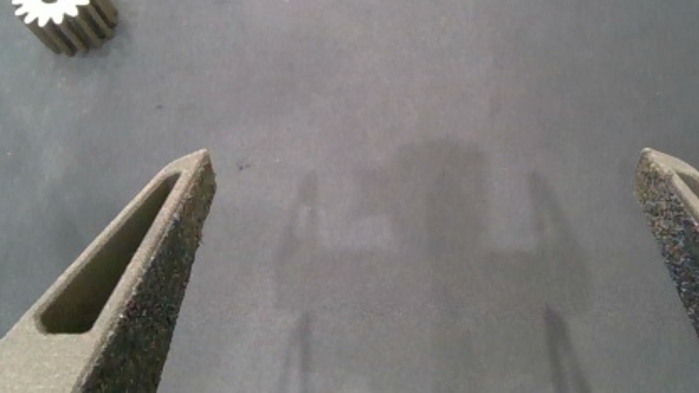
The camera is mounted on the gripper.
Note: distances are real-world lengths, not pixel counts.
**Report the point-to-point distance between the point at (x=145, y=319) and the point at (x=599, y=88).**
23.8 cm

**How far does the point at (x=486, y=126) lie from the point of view of this shot?**
25.5 cm

**How far off is the point at (x=449, y=98) from whoever took this picture?**
26.3 cm

**Please tell me the depth of the point at (x=71, y=388) as seen from the camera.**
7.1 cm

**Is the point at (x=536, y=303) set back farther from the camera than the point at (x=46, y=91)? Reply YES or NO.**
NO

